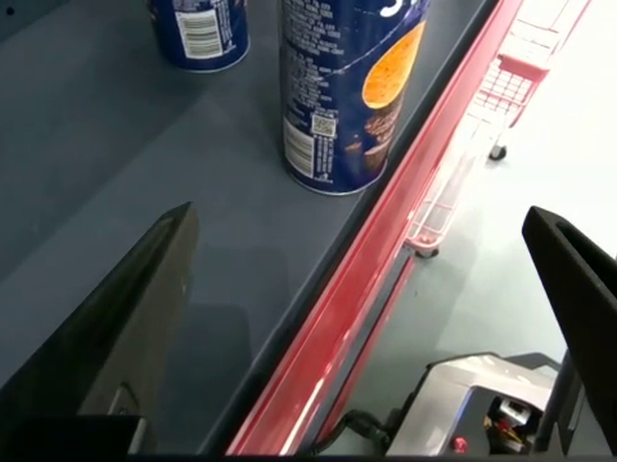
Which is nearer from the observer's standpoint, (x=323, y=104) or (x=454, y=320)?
(x=323, y=104)

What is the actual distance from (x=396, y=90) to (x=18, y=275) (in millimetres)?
217

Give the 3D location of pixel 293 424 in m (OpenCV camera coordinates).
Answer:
(-0.007, 0.095, 0.206)

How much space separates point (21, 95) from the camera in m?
0.296

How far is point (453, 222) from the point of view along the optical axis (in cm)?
134.6

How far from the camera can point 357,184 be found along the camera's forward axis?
25.1 centimetres

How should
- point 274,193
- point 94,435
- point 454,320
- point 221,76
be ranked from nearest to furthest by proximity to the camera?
1. point 94,435
2. point 274,193
3. point 221,76
4. point 454,320

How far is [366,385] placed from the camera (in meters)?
1.078

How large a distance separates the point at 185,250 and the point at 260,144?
0.166 m

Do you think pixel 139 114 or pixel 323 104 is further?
pixel 139 114

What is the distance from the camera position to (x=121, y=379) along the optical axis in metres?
0.081

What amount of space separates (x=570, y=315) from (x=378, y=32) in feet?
0.427

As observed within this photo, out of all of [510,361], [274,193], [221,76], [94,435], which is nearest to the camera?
[94,435]

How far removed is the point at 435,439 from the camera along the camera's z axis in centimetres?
82.5

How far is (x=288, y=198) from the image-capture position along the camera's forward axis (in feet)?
0.827

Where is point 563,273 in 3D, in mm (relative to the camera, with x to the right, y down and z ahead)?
(65, 11, 104)

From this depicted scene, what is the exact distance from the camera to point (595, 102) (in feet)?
5.527

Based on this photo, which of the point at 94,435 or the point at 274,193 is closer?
the point at 94,435

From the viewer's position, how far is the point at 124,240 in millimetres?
238

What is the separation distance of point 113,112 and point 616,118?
6.438ft

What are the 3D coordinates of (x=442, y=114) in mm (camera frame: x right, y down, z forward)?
(97, -84, 301)

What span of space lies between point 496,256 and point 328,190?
1.204 m

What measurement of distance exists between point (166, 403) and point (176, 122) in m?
0.176
